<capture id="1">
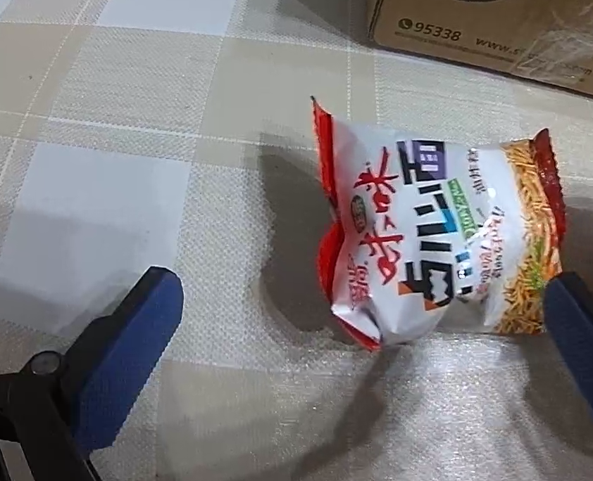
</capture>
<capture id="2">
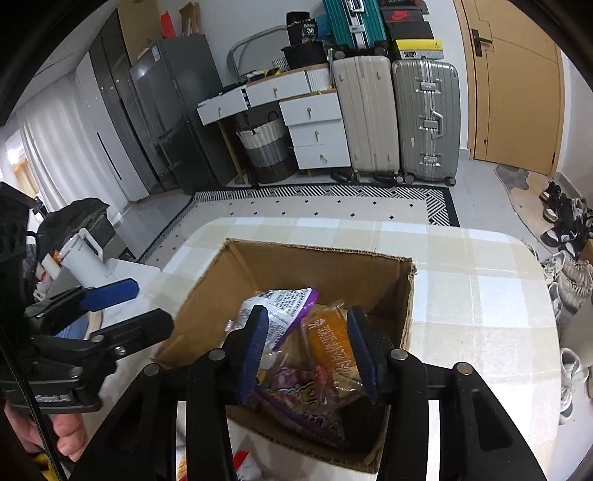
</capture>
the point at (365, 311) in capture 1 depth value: 0.118 m
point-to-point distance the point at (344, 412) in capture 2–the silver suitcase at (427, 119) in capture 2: 1.282 m
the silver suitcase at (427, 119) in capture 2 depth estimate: 0.909 m
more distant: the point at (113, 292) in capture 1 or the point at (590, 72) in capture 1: the point at (590, 72) in capture 1
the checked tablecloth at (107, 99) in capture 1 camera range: 0.181 m
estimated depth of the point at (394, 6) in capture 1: 0.172 m
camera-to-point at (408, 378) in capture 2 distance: 0.061 m
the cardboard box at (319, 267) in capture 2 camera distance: 0.216 m
